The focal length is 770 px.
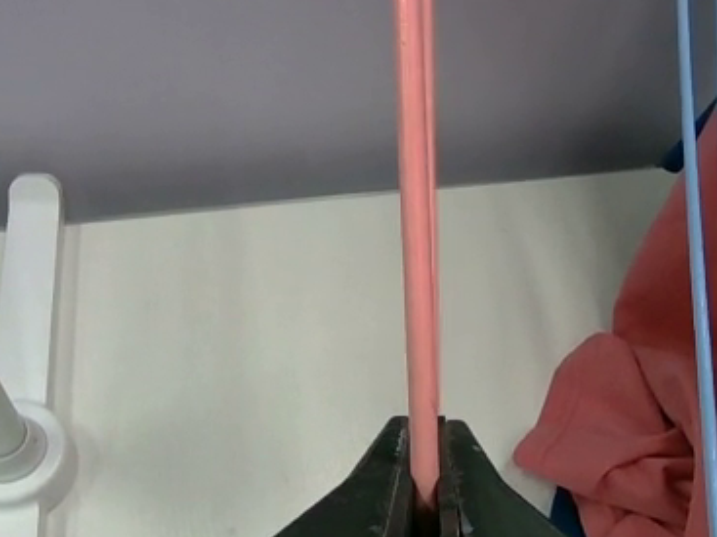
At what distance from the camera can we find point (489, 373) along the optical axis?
1.594 ft

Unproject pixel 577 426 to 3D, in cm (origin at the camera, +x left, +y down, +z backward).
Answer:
(-12.8, 9.3, -43.7)

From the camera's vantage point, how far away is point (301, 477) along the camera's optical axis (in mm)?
435

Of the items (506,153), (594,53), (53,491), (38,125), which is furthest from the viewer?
(506,153)

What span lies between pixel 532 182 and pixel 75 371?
0.347m

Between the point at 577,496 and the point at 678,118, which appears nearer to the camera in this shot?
the point at 577,496

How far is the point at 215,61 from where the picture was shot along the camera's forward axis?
480 millimetres

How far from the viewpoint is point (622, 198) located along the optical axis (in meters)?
0.587

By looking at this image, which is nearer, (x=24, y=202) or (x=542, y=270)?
(x=24, y=202)

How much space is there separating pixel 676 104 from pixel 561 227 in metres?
0.147

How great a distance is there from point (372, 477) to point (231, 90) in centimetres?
42.4

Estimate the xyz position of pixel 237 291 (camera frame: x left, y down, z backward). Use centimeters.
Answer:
(7.7, 1.6, -50.3)

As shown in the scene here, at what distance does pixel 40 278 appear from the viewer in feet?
1.548

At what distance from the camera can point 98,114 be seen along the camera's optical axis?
49.4cm

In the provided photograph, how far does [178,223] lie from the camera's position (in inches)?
20.85

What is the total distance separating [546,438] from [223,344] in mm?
203

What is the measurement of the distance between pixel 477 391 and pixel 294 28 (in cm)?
24.6

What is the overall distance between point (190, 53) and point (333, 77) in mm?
90

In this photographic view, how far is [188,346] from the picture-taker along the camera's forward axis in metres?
0.477

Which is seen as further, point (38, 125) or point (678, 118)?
point (678, 118)

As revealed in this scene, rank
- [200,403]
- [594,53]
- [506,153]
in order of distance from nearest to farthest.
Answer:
[200,403]
[594,53]
[506,153]

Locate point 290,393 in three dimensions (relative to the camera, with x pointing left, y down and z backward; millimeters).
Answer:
(41, 76, -465)

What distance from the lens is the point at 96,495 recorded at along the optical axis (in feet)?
1.373
